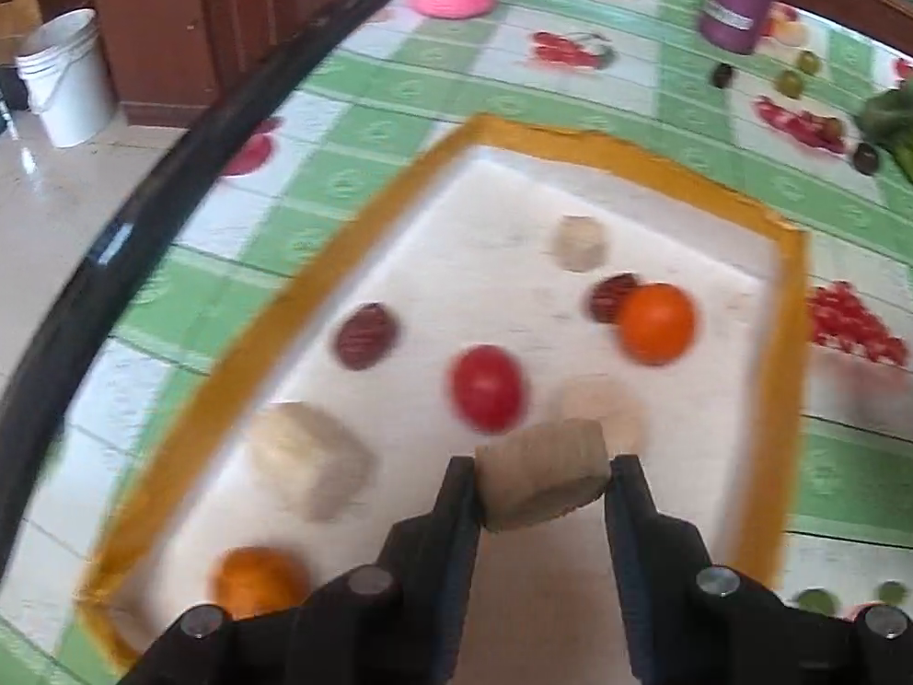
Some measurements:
Would the orange fruit at (658,313) have to move rightward in the picture to reach its centre?
Answer:
no
Splitting the picture with one vertical line so the red fruit at (490,392) and the orange fruit at (658,313) land on different sides, which side gets the orange fruit at (658,313): right or left?
Answer:
right
